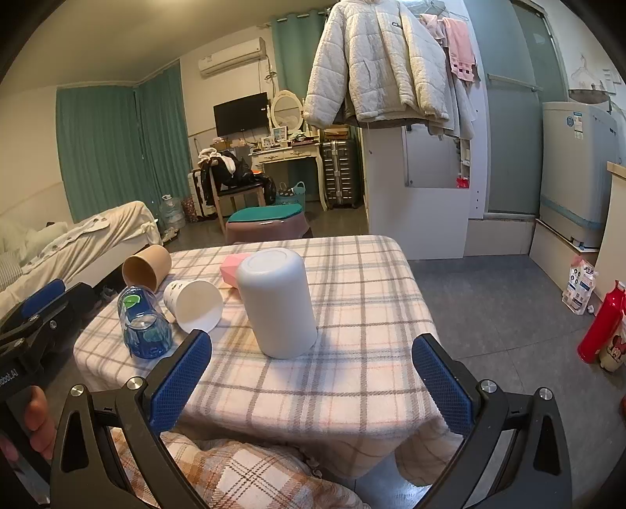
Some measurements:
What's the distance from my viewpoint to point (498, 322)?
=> 81.8 cm
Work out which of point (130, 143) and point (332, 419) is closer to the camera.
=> point (332, 419)
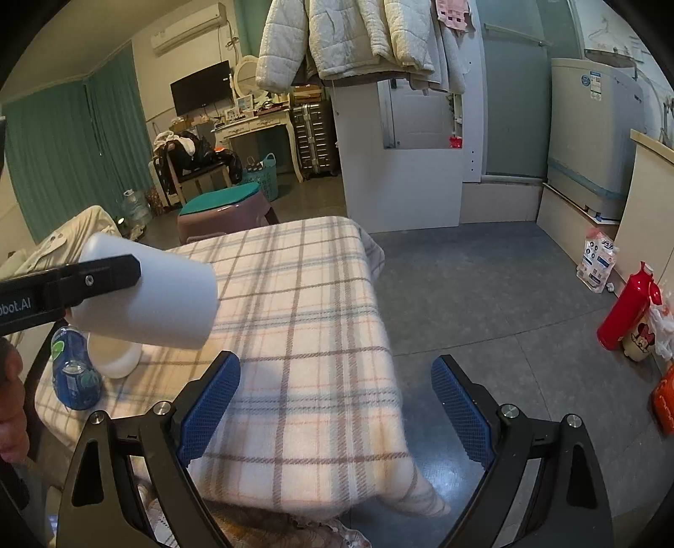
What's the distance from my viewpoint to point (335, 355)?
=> 21.7 cm
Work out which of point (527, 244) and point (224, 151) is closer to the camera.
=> point (527, 244)
